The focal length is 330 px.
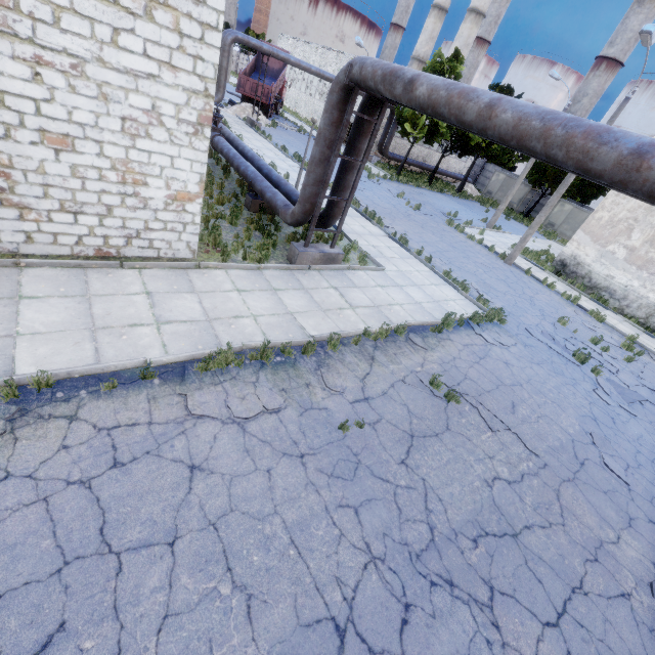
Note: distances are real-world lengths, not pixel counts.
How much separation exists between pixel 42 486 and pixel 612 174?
7828mm

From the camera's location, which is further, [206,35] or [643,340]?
[643,340]

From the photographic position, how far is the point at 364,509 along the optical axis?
486 cm

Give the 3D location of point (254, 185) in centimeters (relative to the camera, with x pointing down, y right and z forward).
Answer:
(-510, -263, 1179)

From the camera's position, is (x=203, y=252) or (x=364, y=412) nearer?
(x=364, y=412)

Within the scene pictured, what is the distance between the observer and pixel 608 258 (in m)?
19.1

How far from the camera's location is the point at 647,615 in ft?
16.6

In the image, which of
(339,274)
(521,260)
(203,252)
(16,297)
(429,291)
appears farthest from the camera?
(521,260)

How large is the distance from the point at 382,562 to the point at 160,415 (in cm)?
377

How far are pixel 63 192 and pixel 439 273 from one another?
484 inches

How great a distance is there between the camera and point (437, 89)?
5793 mm

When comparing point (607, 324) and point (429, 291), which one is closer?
point (429, 291)

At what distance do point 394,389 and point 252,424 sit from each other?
3.29 m

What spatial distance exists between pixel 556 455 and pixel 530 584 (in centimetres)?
337

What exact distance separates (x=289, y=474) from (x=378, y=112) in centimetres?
900

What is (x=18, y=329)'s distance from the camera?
17.3 feet

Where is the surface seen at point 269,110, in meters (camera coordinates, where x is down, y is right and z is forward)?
(-21.48, -5.71, 32.34)

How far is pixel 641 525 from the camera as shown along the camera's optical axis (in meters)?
6.49

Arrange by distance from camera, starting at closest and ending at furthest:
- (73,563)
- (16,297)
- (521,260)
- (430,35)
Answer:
(73,563), (16,297), (521,260), (430,35)

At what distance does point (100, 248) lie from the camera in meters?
7.29

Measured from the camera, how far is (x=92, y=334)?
5672mm

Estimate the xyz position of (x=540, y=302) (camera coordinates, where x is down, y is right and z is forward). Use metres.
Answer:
(-1.21, 10.27, 15.76)

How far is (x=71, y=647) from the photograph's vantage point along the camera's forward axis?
2.95 meters
